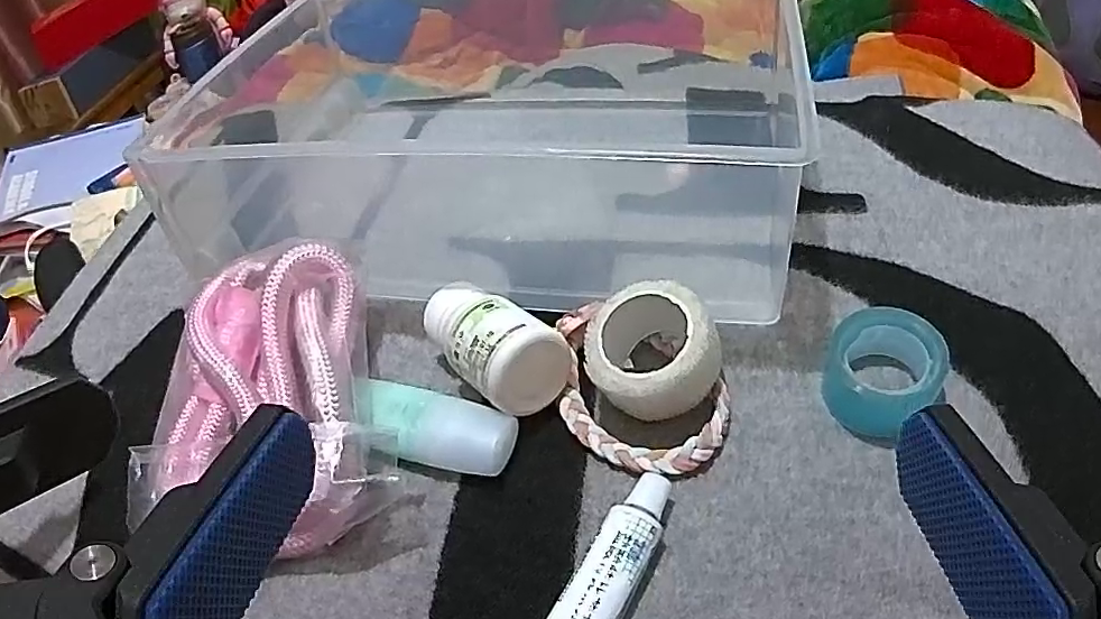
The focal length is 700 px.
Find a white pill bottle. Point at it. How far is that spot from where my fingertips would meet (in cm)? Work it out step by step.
Where the fingertips would meet: at (604, 410), depth ≈ 12.9 cm
White pill bottle: at (492, 349), depth ≈ 19.7 cm
Ahead = object depth − fingertip depth = 19.7 − 12.9 = 6.8 cm
Right of the fingertips ≈ -3.2 cm
Down from the fingertips ≈ 0.1 cm
Total distance = √(ahead² + right² + down²) = √(6.8² + (-3.2)² + 0.1²) = 7.5 cm
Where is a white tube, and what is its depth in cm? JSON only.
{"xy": [582, 618], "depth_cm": 14.7}
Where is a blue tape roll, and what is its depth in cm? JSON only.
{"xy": [885, 371], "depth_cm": 20.7}
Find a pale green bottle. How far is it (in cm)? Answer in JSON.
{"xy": [438, 430], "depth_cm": 19.5}
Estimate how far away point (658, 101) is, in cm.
35.4
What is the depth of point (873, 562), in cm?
15.9
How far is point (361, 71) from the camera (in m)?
0.374
